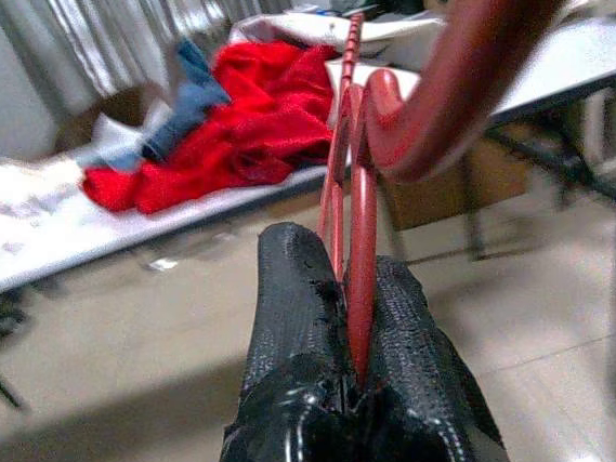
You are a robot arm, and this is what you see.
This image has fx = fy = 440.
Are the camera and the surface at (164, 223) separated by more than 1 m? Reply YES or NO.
NO
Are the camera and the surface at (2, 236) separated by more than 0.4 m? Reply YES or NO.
YES
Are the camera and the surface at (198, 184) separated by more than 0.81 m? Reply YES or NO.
NO
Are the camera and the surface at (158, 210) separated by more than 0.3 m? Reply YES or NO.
YES
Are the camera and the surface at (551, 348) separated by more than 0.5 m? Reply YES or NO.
YES
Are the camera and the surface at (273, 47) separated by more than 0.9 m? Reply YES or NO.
NO
